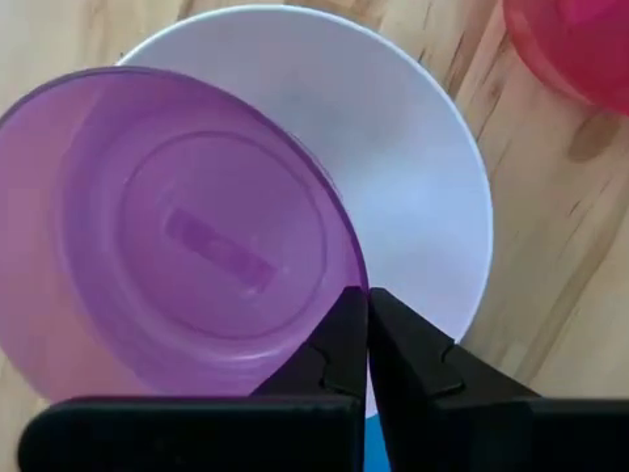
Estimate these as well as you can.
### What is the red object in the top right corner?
It looks like part of a red plastic bowl or cup.

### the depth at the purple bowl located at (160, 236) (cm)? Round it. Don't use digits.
Twelve centimetres.

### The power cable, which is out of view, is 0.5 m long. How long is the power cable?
0.5 m

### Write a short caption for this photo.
A robot gripper holds the rim of a purple bowl over a white bowl on a wooden surface.

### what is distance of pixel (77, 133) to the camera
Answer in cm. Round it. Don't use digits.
Eleven centimetres.

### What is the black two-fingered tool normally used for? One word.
Gripping

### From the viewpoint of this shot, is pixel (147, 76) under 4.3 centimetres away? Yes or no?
No.

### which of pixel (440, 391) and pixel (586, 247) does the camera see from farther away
Pixel (586, 247).

